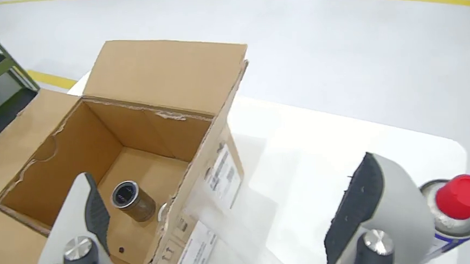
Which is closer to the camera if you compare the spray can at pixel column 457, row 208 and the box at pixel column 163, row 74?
the spray can
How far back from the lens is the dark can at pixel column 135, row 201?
42.6 cm
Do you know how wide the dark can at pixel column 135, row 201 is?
4.7 cm
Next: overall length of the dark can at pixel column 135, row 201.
8.2 cm
